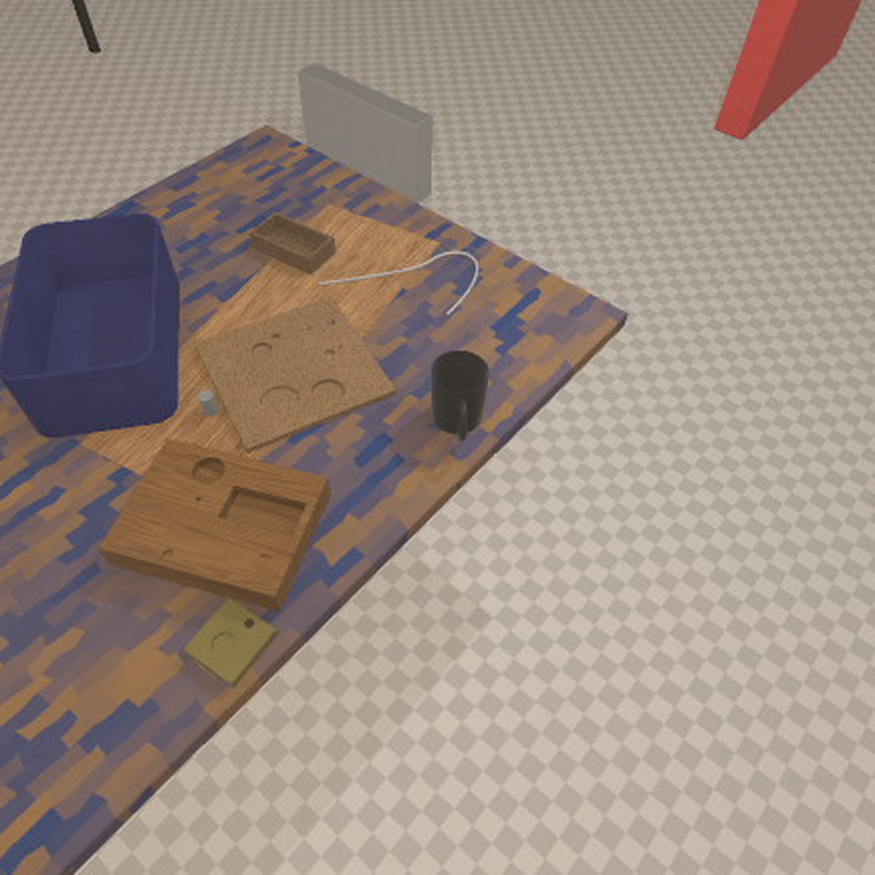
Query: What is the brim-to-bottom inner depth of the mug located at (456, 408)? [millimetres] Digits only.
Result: 80
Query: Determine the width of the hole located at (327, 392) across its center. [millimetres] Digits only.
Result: 48
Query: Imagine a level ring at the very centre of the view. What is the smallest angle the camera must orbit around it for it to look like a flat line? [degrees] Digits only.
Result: 52
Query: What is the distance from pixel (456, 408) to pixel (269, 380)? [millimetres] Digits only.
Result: 273
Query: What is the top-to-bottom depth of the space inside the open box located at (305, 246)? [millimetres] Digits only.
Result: 25
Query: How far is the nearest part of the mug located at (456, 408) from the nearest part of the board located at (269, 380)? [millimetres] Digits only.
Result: 55
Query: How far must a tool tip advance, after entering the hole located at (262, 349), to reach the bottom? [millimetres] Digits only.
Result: 6
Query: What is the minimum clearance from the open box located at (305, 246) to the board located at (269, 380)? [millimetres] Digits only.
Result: 70
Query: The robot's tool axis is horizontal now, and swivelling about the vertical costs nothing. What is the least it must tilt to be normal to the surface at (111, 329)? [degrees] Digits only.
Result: 90
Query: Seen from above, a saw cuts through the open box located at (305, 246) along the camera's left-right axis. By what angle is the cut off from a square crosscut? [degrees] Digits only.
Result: 60
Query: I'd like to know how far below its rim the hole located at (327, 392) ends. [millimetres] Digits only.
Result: 6
